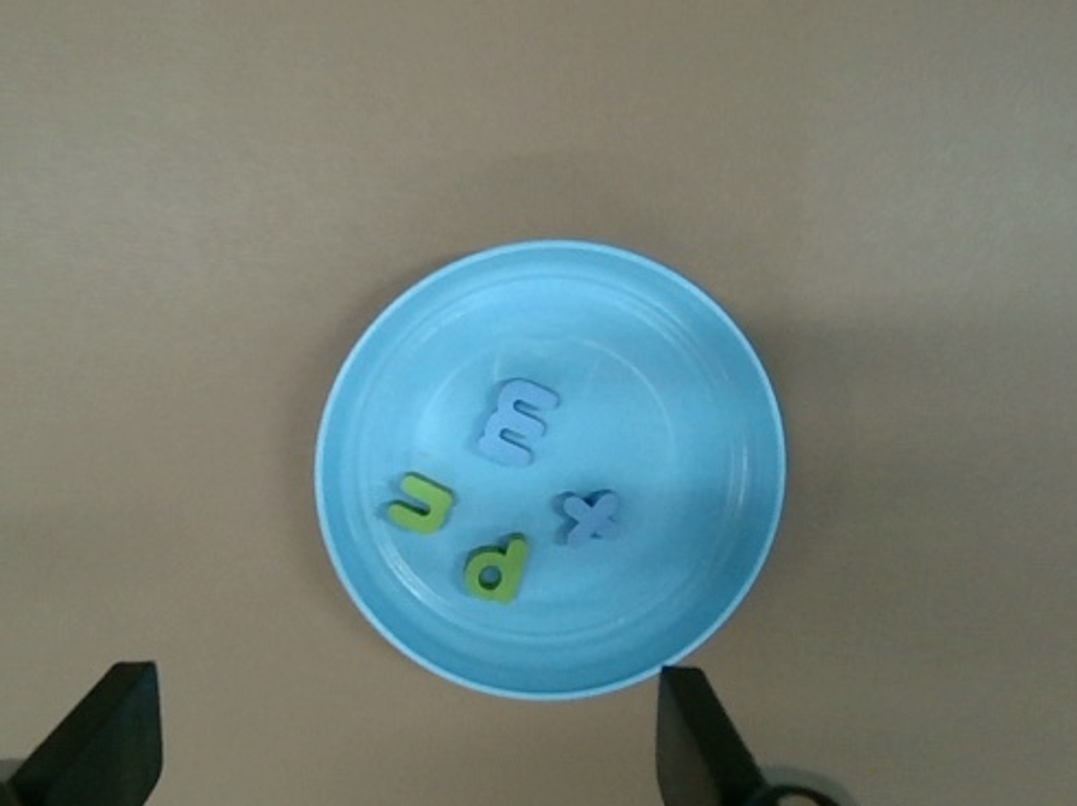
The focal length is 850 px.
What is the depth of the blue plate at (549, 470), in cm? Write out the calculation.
True size ≈ 19.7 cm
Opposite edges: (317, 469), (783, 469)
Apparent size = 783 - 317 = 466 px
Distance = focal length × true size / apparent size = 850 × 19.7 / 466 = 35.9 cm
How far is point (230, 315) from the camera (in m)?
0.372
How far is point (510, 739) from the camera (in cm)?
40.3
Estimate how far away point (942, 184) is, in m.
0.373
